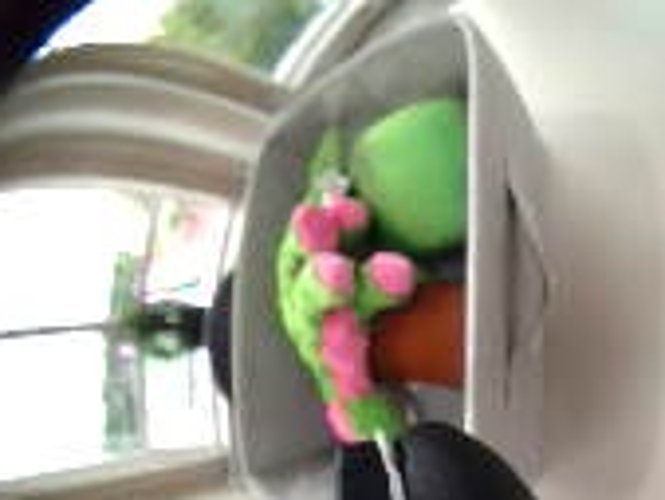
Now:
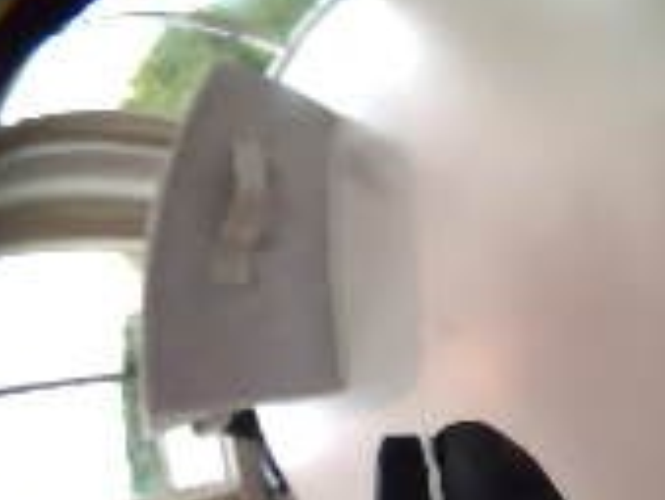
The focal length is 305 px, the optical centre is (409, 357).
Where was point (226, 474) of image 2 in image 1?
[216, 437]
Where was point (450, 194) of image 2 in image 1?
out of view
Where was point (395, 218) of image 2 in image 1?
[631, 364]
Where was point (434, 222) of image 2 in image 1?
out of view
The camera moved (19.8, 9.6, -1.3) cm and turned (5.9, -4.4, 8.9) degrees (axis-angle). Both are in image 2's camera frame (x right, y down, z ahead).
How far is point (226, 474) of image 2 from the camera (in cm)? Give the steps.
Match in image 1: (216, 437)
Lens distortion: too large to triangulate
Depth by eye ~ 166.8 cm
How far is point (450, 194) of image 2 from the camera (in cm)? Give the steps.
Match in image 1: out of view, so can't triangulate
Depth by eye ~ 17.3 cm
